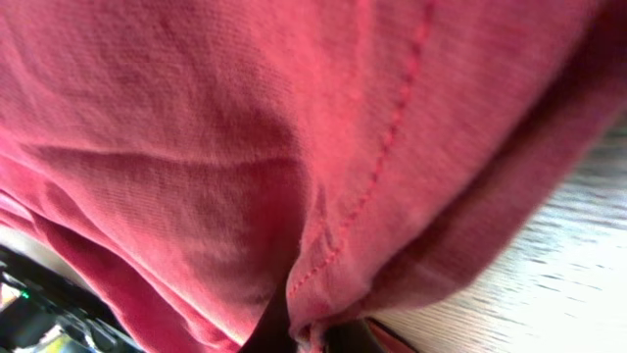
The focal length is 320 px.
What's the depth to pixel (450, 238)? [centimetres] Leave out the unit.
6.4
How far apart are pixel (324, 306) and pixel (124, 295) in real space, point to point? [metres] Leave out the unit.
0.151
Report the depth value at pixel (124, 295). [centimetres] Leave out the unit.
17.3
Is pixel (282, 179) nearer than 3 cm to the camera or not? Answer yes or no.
No
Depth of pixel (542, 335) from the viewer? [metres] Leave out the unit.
0.071
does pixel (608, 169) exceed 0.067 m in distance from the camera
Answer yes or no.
No
